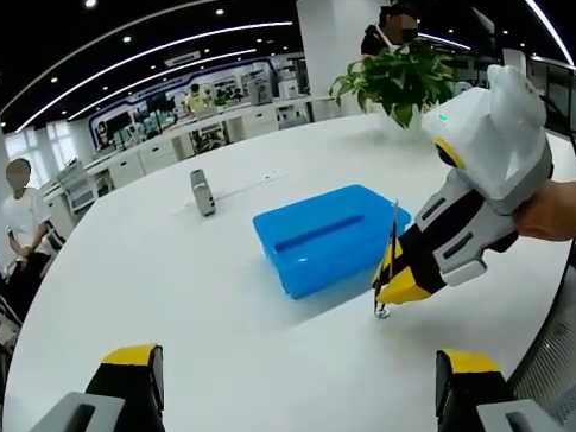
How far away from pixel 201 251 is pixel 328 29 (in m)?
3.08

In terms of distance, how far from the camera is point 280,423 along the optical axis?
0.485ft

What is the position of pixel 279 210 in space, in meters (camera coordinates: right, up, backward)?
(-0.011, 0.007, -0.335)

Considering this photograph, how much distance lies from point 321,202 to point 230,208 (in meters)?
0.22

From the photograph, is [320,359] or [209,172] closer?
[320,359]

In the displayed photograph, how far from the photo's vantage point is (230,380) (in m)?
0.19

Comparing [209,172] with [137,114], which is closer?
[209,172]

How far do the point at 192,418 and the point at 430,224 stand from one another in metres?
0.27

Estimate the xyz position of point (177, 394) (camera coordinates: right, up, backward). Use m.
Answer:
(-0.109, -0.168, -0.177)

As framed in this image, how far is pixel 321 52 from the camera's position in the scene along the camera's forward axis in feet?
8.76

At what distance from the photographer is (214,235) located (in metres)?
0.42

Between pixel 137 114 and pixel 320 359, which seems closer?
pixel 320 359

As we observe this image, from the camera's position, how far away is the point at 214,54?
4129 millimetres

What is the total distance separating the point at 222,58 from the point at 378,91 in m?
4.93

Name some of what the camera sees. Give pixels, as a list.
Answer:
- tweezers [394,233]

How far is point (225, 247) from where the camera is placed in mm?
379

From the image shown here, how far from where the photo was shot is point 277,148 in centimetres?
83.3

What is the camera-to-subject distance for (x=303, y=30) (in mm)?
2691
